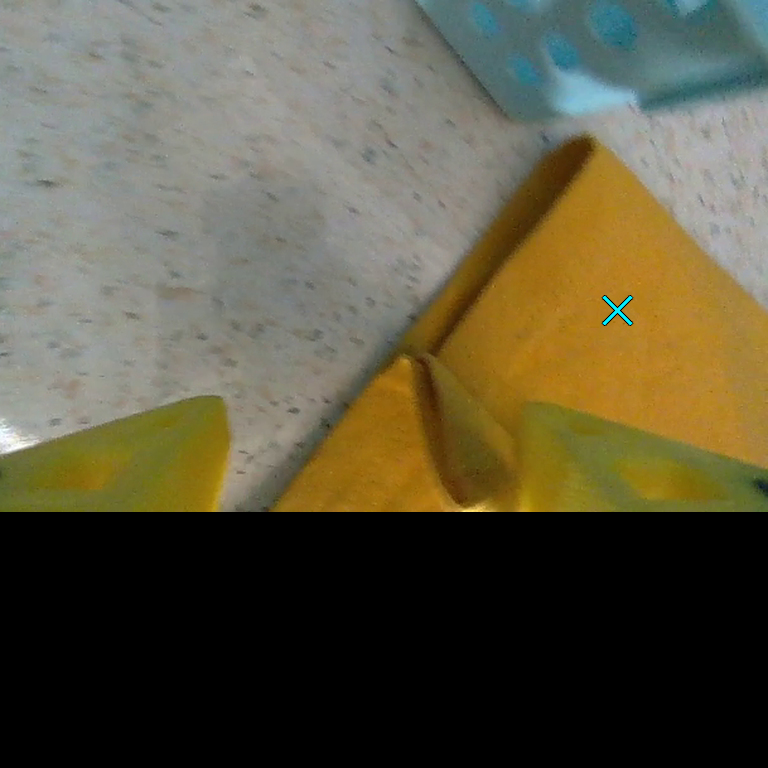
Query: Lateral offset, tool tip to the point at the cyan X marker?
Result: right by 0.072 metres
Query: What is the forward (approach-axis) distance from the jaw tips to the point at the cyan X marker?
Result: 0.053 metres
